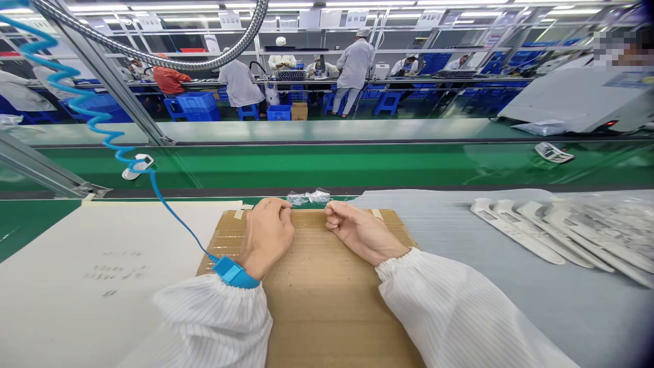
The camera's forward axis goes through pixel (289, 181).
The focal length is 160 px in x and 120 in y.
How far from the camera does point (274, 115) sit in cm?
276.1

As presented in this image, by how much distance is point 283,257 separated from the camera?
0.851 ft

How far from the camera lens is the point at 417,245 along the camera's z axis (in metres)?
0.278

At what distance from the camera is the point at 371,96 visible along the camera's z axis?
159.81 inches

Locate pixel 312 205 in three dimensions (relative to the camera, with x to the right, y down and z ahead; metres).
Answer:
(0.051, 0.071, 0.360)

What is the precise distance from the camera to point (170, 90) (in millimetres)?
3125

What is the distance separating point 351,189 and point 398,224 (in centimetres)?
13.7

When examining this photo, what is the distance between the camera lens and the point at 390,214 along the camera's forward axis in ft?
1.090

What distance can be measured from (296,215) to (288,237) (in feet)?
0.305

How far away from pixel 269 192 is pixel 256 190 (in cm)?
3.7

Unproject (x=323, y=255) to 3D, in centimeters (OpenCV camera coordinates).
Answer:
(5.5, 16.0, 26.2)

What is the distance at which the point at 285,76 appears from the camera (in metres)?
2.977

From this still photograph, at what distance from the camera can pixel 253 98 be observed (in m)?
2.865

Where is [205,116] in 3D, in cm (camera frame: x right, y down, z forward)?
(-162.7, -167.3, 305.9)

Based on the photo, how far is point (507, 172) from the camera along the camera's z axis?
97.2 centimetres
